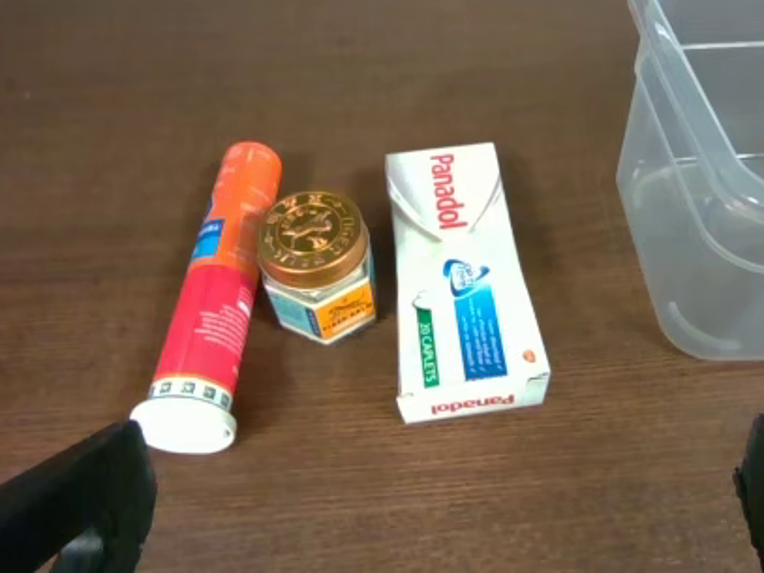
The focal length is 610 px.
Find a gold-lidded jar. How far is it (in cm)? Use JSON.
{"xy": [314, 241], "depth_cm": 22.1}
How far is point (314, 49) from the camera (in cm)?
38.6
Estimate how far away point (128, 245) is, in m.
0.28
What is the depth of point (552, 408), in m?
0.23
